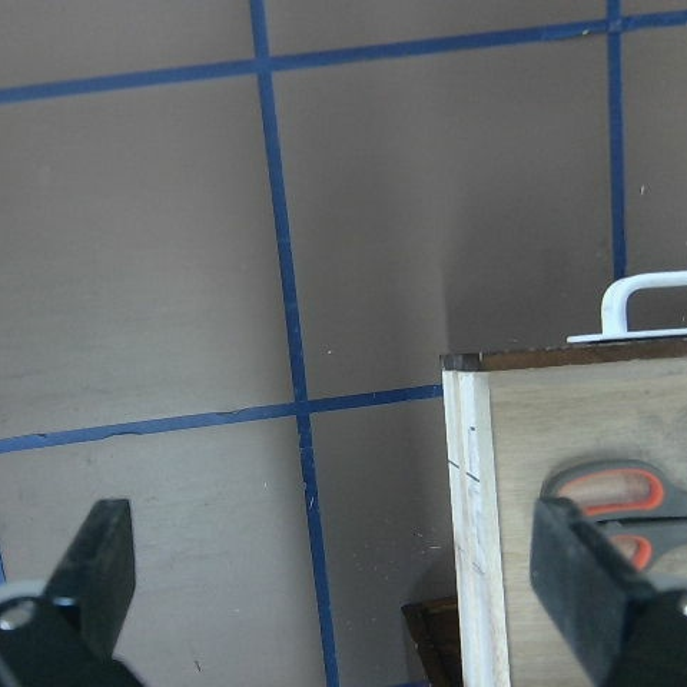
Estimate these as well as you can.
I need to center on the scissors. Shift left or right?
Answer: right
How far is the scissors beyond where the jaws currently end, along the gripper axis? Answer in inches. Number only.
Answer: 8.4
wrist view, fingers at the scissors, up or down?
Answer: down
